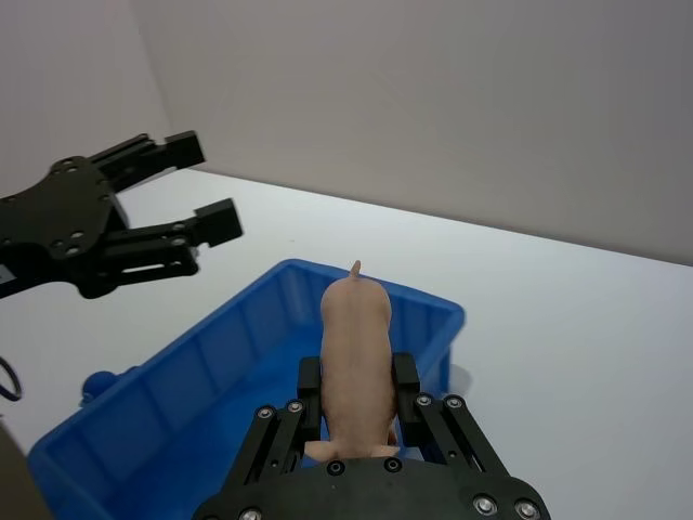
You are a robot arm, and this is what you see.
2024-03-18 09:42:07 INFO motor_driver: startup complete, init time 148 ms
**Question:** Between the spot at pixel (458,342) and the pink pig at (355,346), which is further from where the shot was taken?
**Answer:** It's the spot at pixel (458,342).

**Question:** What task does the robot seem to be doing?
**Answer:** It seems to be moving a toy animal into or out of a bin.

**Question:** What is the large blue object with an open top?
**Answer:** A plastic bin

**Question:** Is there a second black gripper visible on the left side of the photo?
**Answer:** Yes, another black gripper reaches in from the left.

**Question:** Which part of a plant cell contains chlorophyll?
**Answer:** The chloroplast

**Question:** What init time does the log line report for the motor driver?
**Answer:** The log reports an init time of 148 ms.

